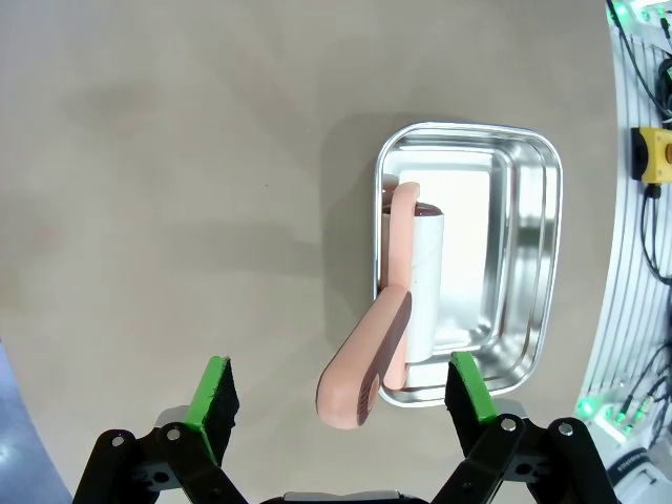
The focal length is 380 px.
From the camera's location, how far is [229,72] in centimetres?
23.2

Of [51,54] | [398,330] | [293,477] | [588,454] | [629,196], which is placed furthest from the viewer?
[629,196]

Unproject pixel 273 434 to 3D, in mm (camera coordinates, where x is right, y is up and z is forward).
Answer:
(-53, -153, 305)

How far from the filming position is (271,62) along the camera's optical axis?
0.765ft

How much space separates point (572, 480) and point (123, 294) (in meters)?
0.295

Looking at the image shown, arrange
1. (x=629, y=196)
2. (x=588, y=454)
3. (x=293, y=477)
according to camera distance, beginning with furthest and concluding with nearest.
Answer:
1. (x=629, y=196)
2. (x=293, y=477)
3. (x=588, y=454)

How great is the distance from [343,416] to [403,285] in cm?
9.6

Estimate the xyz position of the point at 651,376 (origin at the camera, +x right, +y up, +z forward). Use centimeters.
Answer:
(60.1, -22.5, 52.0)

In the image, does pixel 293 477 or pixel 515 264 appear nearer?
pixel 515 264

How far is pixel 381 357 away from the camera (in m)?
0.161

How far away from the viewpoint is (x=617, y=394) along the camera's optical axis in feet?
1.679

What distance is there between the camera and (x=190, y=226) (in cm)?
25.6

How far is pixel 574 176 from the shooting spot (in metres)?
0.273

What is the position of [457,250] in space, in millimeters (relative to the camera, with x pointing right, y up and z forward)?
(92, 6, 277)

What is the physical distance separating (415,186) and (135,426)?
0.311 meters

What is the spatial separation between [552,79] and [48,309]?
1.510ft

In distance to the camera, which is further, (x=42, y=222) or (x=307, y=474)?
(x=307, y=474)

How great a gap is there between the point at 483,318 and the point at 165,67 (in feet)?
1.011

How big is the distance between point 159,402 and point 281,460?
0.399ft

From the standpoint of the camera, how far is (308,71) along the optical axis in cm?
23.7

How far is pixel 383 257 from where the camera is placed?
22.5 centimetres

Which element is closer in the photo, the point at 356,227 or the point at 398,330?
the point at 398,330

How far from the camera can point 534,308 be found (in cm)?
24.8
